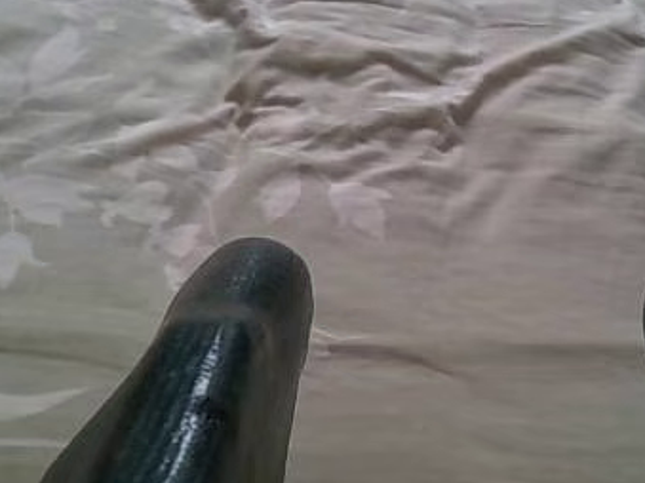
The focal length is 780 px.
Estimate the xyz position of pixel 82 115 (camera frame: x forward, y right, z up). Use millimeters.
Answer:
(428, -126, 67)

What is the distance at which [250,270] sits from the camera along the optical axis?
0.10m

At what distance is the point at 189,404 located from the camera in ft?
0.22

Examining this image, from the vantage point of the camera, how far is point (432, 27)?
19.88 inches

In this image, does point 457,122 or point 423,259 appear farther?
point 457,122

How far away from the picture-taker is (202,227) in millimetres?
396

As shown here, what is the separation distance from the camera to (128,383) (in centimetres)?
7.2

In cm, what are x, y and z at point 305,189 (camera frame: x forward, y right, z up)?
(41.5, -0.9, 2.8)

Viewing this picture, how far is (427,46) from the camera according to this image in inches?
19.40

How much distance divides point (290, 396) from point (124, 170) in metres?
0.33

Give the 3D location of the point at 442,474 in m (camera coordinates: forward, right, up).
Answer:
(0.330, 0.052, -0.102)

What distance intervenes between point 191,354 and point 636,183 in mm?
423

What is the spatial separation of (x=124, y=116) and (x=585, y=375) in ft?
0.91

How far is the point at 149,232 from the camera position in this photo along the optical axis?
1.281ft

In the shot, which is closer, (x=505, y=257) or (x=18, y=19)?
(x=505, y=257)

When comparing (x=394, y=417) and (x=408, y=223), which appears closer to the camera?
(x=394, y=417)

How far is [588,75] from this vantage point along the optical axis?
49.5 cm

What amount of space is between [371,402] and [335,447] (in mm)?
27

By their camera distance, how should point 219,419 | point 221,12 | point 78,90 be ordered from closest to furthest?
1. point 219,419
2. point 78,90
3. point 221,12

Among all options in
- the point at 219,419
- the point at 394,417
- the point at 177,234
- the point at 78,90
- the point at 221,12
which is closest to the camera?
the point at 219,419

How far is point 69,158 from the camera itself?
410mm

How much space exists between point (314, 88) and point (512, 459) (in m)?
0.24

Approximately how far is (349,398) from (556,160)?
20.0cm
